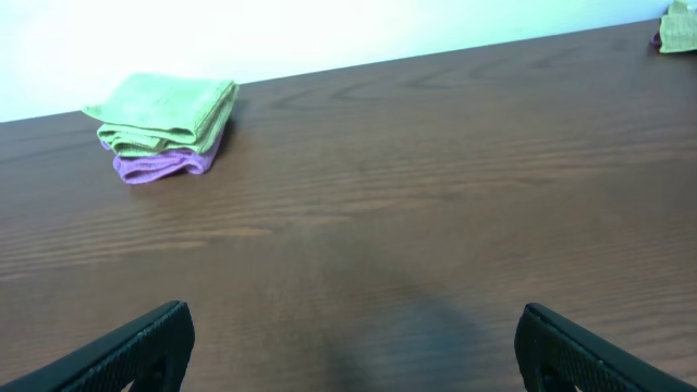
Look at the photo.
[request] If the hand keeps moving straight where it points, how far until the fingertips are level with the cloth at (163, 113) in m?
[reply] 0.319 meters
[request] Relative to the gripper, how far over to the left or right is the cloth at (163, 113) in m?
[reply] left 0.208 meters
